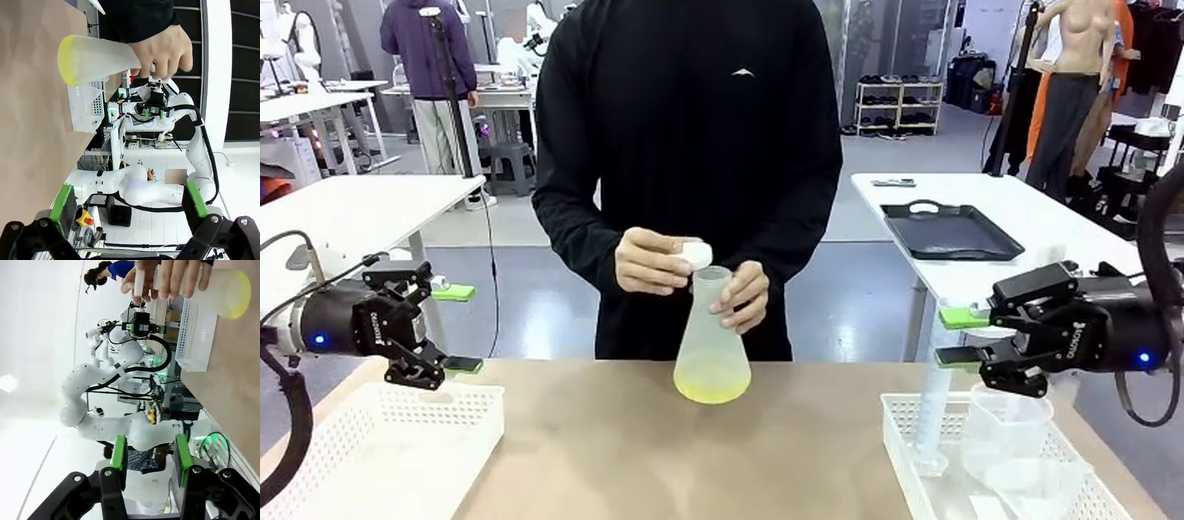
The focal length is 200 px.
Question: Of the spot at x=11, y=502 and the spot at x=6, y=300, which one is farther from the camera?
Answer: The spot at x=6, y=300.

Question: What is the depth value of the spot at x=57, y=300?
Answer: 414 centimetres.

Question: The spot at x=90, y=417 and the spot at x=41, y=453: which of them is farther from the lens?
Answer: The spot at x=41, y=453.

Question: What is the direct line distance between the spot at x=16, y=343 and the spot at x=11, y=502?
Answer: 372 centimetres.

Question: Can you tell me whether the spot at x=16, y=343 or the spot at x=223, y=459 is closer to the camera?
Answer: The spot at x=223, y=459.

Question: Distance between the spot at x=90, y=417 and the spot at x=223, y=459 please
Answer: 62 centimetres.

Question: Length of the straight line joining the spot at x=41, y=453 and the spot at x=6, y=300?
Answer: 379 centimetres.

